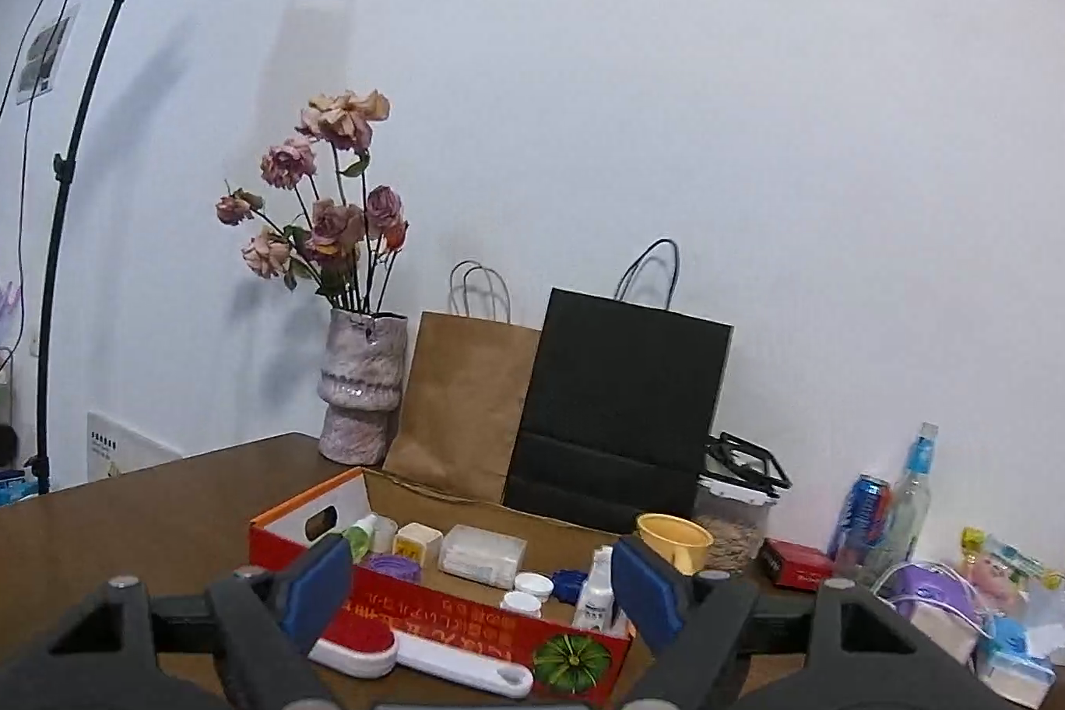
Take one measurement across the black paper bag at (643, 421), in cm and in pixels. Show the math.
Real size ~ 25.2 cm
Edges: (526, 396), (708, 436)
Size in the image = sqrt((708 - 526)**2 + (436 - 396)**2) = 186 px
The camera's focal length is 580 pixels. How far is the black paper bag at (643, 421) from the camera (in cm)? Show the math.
Distance = focal length * real size / size in the image = 580 * 25.2 / 186 = 78.6 cm
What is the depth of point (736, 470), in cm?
71.3
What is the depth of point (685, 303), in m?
0.813
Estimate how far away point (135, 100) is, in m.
1.182
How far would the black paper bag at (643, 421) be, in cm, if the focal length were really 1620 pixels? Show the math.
Distance = focal length * real size / size in the image = 1620 * 25.2 / 186 = 219.5 cm
